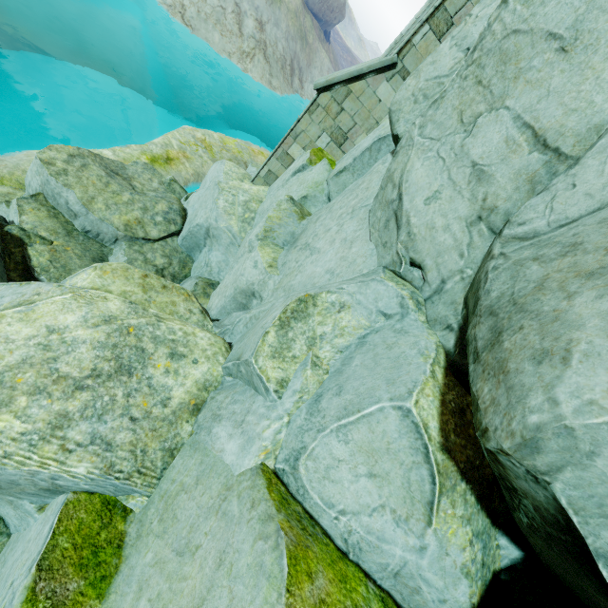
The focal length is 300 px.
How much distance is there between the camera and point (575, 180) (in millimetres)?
1843

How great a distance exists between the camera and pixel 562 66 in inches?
87.3

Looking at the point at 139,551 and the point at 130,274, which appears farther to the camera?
the point at 130,274

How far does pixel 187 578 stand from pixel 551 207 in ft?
10.7

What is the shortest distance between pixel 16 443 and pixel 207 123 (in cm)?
2817

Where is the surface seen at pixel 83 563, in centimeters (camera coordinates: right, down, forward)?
(-155, 182, 213)

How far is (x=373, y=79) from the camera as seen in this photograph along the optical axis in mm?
7918

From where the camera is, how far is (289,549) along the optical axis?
176 cm

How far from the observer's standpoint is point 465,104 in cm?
286

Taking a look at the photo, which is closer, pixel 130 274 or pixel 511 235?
pixel 511 235

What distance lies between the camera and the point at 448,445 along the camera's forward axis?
1.91 meters

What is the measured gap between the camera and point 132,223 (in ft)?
25.1

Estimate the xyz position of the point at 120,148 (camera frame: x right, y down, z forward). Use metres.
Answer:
(-8.66, -7.32, 14.33)

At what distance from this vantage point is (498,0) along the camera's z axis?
3.54m

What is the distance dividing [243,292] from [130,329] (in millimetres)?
2725

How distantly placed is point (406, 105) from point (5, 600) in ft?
20.5

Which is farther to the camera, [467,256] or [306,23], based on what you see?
[306,23]

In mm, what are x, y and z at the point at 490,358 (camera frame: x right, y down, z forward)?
(855, 250, 1392)

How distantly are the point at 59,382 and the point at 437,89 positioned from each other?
205 inches

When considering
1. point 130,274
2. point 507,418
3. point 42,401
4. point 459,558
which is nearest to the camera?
point 507,418

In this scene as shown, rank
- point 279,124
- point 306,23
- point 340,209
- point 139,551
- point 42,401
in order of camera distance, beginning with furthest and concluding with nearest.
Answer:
point 306,23 > point 279,124 > point 340,209 > point 42,401 > point 139,551

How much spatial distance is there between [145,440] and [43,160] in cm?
756

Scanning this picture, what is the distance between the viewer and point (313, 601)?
1612 mm
